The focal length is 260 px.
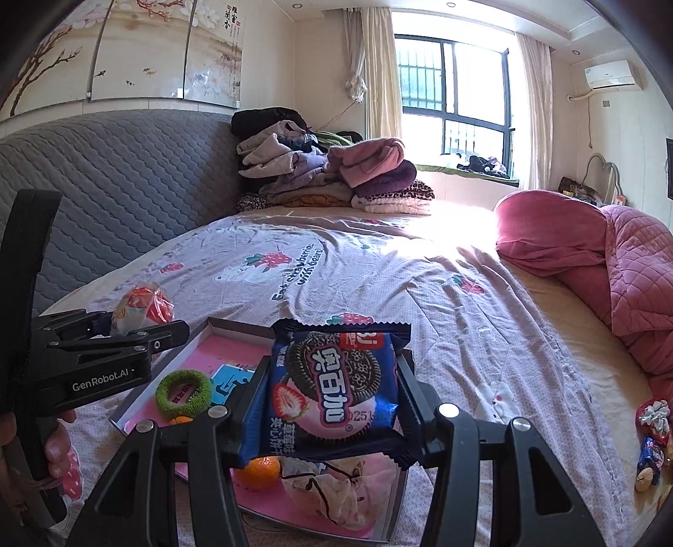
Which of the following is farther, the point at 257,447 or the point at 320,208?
the point at 320,208

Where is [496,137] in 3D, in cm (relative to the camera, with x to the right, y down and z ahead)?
(211.6, -203.1, 239.2)

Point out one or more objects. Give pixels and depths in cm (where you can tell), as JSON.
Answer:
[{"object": "blue cookie packet", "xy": [332, 396], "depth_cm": 9.2}, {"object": "green hair tie", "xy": [184, 392]}, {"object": "pale scrunchie", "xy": [337, 488], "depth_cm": 14.3}]

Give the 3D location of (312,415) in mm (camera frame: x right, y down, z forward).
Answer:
(-8, 44, 87)

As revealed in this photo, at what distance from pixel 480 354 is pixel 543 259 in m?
0.444

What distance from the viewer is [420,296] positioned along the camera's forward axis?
459mm

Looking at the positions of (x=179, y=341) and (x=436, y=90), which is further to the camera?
(x=436, y=90)

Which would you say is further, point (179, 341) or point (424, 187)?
point (424, 187)

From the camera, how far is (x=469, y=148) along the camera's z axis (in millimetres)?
2598

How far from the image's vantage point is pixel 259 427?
8.3 centimetres

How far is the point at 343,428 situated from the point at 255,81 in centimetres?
234.0

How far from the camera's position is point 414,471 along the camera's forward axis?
0.191 metres

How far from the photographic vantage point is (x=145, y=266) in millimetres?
593

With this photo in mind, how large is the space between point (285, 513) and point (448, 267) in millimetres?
546

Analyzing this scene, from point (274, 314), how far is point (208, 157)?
41.37 inches

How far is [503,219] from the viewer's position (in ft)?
2.102

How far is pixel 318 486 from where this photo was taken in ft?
0.467

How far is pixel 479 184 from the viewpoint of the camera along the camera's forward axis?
7.335ft
